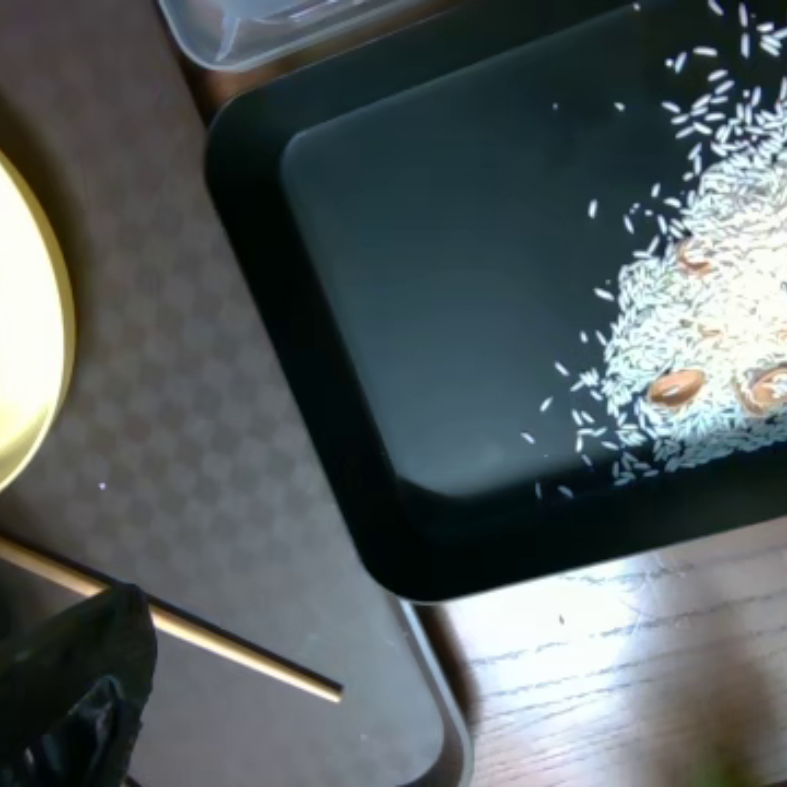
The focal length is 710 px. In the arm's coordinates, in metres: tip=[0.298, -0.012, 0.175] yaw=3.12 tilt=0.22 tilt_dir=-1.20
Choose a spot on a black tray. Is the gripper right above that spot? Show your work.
Black tray: at (416, 160)
Going straight down, the gripper lands at: (537, 374)
Offset right in the image ≈ -0.046 m
Offset up in the image ≈ 0.079 m
Image right, in the arm's axes = (cos(yaw), sin(yaw)) = (cos(3.12), sin(3.12)) = (-1.000, 0.022)
Image up, in the arm's axes = (-sin(yaw), cos(yaw)) = (-0.022, -1.000)
Move = offset right × image right + offset up × image up = -0.046 × (-1.000, 0.022) + 0.079 × (-0.022, -1.000) = (0.044, -0.080) m
Goal = tip + move = (0.298, -0.012) + (0.044, -0.080) = (0.342, -0.092) m
Distance to move = √(0.044² + (-0.080)²) = 0.091 m
Lined up (within 0.02 m)? 0.091 ≥ 0.02, so no
